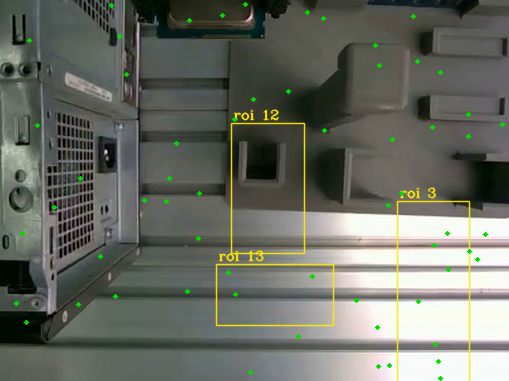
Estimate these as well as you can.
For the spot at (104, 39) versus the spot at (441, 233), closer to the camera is the spot at (104, 39).
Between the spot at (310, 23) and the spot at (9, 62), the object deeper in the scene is the spot at (310, 23).
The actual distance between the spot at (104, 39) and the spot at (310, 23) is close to 156 millimeters.
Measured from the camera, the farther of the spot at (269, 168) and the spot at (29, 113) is the spot at (269, 168).
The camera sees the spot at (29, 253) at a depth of 171 millimeters.
